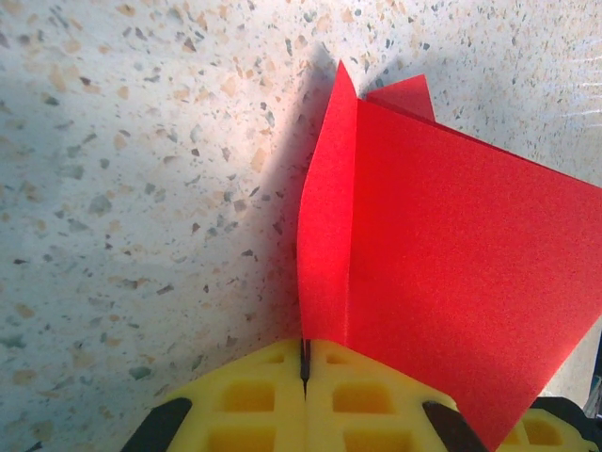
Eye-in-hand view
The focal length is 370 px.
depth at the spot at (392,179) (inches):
3.9
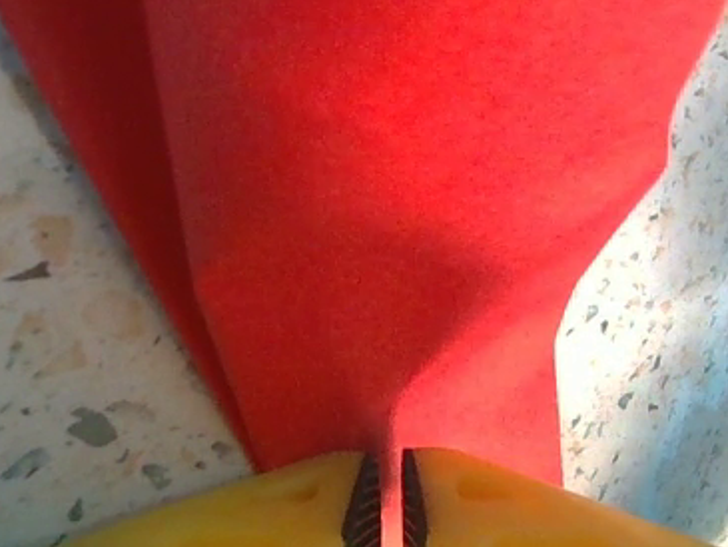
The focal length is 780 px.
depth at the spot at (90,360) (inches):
2.6
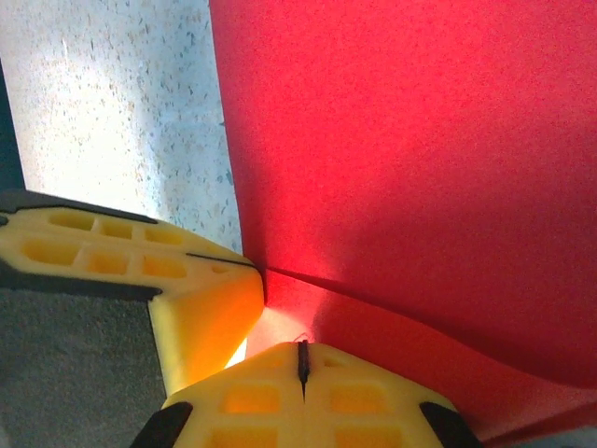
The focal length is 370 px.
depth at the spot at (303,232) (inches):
3.5
